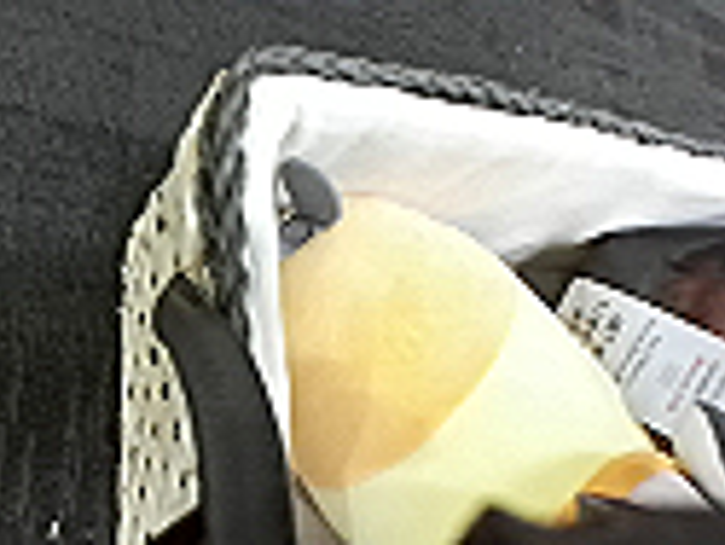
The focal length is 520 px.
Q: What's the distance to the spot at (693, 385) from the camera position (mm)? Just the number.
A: 298
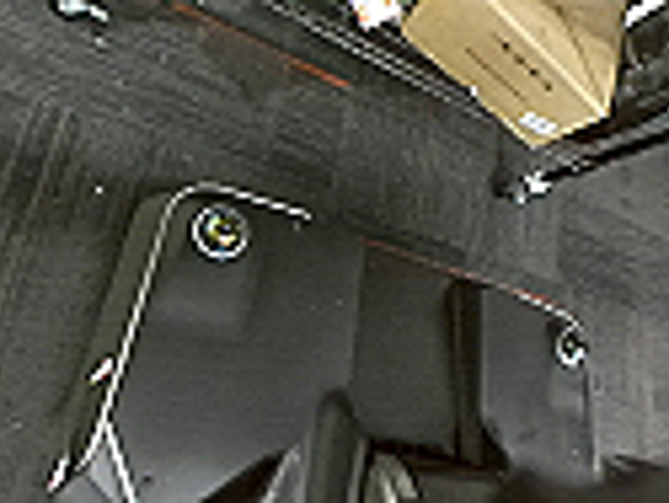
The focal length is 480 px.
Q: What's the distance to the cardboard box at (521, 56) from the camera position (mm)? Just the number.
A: 669
